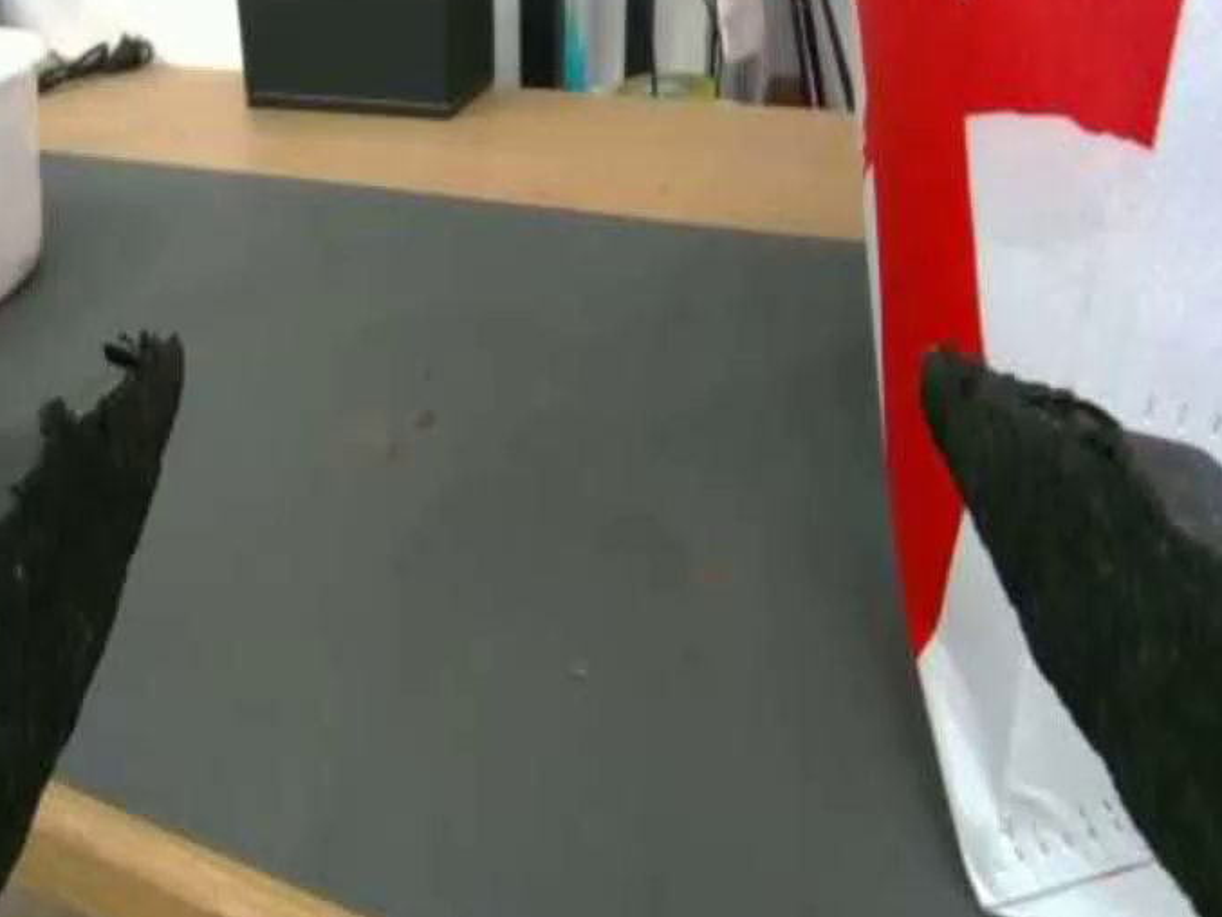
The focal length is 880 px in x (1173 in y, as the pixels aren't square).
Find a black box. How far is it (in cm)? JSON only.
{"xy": [379, 29], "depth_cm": 74.8}
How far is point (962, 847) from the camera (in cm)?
21.6
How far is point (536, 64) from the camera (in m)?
0.966
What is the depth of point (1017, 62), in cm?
17.7
